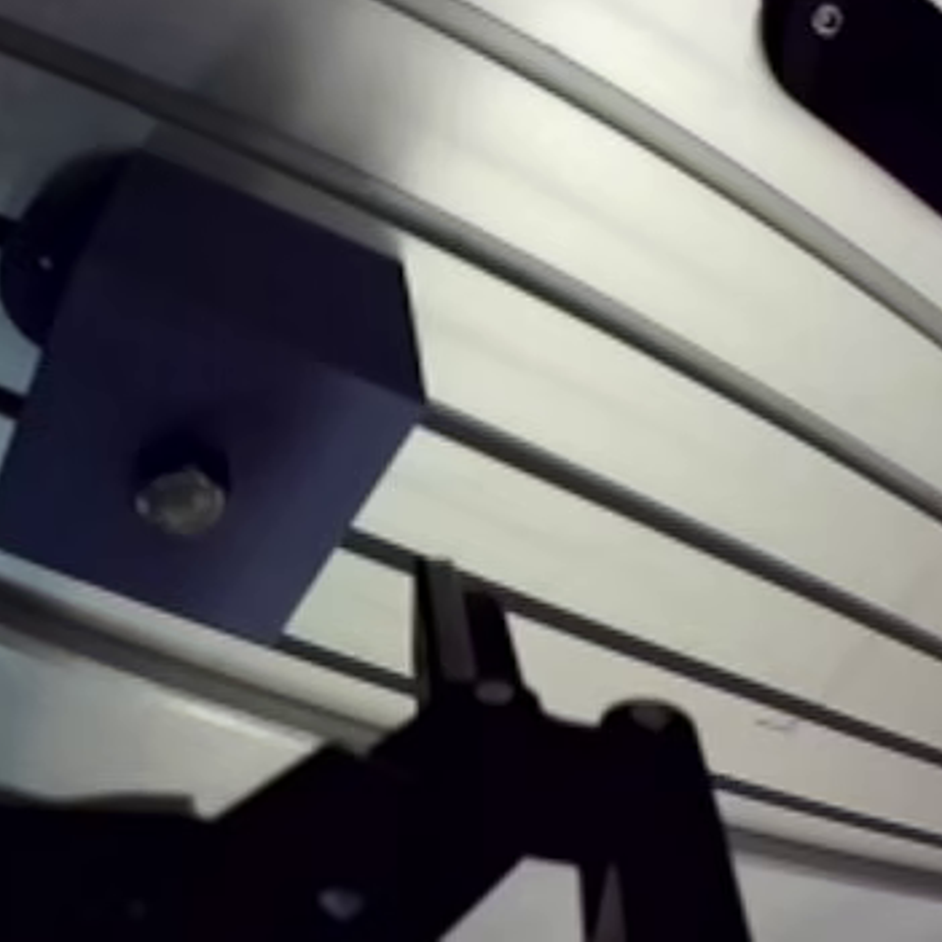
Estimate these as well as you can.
Would the dark blue block at pixel (226, 369) overhang the gripper more than the small metallic bolt at pixel (181, 503) does?

Yes.

If the small metallic bolt at pixel (181, 503) were dragged vertically to the bottom of the photo, would the bottom-left quarter contain it?

Yes.

Should I tell someone to clear more table space for the dark blue block at pixel (226, 369) than for the small metallic bolt at pixel (181, 503)?

Yes.

